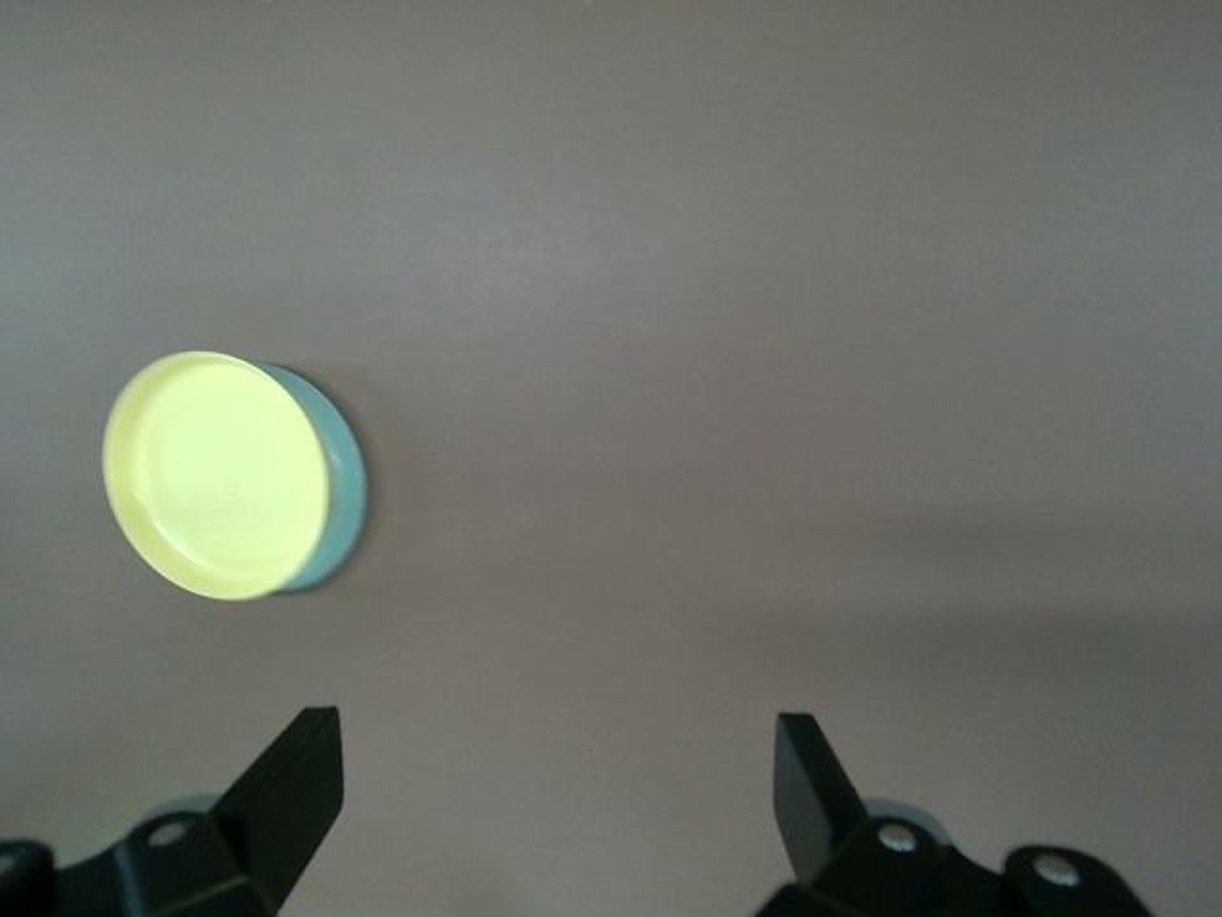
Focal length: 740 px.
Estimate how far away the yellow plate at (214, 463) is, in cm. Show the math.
Actual size ≈ 19.2 cm
Opposite edges: (126, 386), (305, 565)
Apparent size = √((305 - 126)² + (565 - 386)²) = 253 px
Distance = focal length · actual size / apparent size = 740 · 19.2 / 253 = 56.2 cm
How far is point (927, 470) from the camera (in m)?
0.48
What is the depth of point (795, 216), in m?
0.48
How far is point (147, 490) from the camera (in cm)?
57.7
